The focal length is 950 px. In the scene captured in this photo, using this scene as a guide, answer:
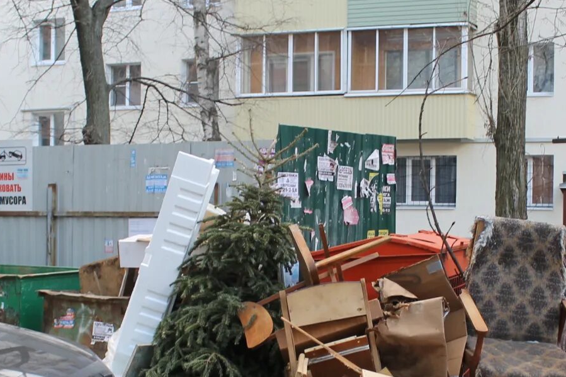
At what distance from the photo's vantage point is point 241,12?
87.6 ft

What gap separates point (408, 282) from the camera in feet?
17.9

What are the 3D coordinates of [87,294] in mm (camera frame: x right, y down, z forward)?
(-1464, 804, 7193)

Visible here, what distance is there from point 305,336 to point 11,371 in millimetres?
1808

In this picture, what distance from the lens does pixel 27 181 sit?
1122cm

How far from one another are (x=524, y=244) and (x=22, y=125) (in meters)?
26.6

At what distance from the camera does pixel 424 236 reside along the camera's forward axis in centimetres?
834

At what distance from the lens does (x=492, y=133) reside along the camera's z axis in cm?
1092

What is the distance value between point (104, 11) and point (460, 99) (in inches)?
377

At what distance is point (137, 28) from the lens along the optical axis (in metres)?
29.8

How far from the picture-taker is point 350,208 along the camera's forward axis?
9939 millimetres

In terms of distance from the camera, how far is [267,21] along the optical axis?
2635 centimetres

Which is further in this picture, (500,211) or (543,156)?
(543,156)

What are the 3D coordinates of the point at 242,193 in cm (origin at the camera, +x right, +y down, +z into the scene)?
(-26, 4, 621)

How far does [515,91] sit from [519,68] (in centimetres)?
26

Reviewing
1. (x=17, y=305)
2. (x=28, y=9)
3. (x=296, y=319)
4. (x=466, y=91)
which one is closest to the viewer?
(x=296, y=319)

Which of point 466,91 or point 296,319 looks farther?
point 466,91

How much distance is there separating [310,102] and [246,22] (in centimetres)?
312

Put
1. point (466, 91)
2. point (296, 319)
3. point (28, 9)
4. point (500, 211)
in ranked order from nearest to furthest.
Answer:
point (296, 319)
point (500, 211)
point (466, 91)
point (28, 9)

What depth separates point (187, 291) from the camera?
5.88m

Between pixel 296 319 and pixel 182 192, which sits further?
pixel 182 192

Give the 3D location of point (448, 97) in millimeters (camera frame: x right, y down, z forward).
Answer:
(4179, -2287, 24005)

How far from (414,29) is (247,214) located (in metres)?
19.1
